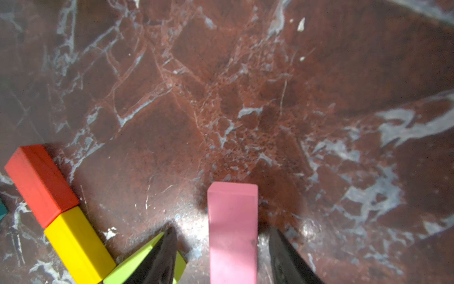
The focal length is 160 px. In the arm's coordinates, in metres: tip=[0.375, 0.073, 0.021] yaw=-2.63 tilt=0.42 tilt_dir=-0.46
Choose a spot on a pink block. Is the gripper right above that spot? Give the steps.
Pink block: pixel (232, 231)
Spot straight below the gripper: (223, 233)
Error right in the image ≈ 0.006 m
Error up in the image ≈ 0.002 m
Image right, in the arm's axes = (cos(yaw), sin(yaw)) = (cos(-2.63), sin(-2.63)) = (-0.872, -0.490)
Image up, in the arm's axes = (-sin(yaw), cos(yaw)) = (0.490, -0.872)
Move = error right * image right + error up * image up = 0.006 * (-0.872, -0.490) + 0.002 * (0.490, -0.872) = (-0.004, -0.005) m
New position = tip + move = (0.375, 0.073) + (-0.004, -0.005) = (0.371, 0.068) m
Distance to move = sqrt((-0.004)^2 + (-0.005)^2) = 0.006 m
Lined up (within 0.02 m)? 0.006 < 0.02, so yes
